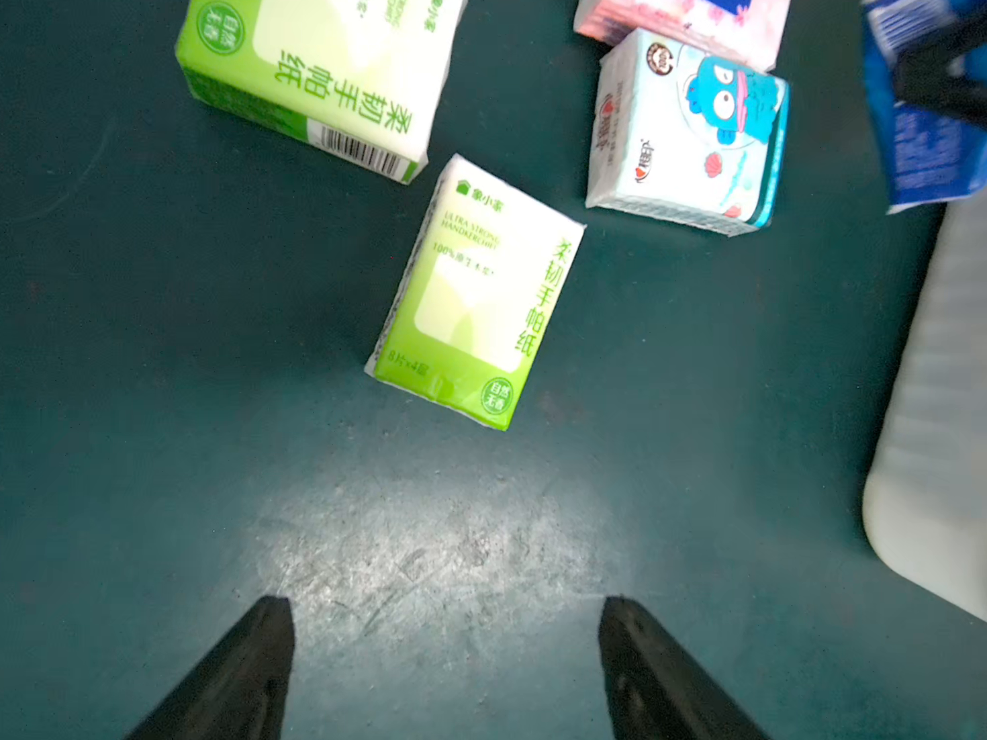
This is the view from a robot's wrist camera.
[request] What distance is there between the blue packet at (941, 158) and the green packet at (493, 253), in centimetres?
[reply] 14.9 centimetres
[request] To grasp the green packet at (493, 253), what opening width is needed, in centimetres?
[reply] 5.0 centimetres
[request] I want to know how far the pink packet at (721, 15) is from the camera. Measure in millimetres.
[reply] 157 millimetres
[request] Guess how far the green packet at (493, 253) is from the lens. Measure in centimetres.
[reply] 14.7 centimetres
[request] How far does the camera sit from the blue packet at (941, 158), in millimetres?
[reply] 146 millimetres
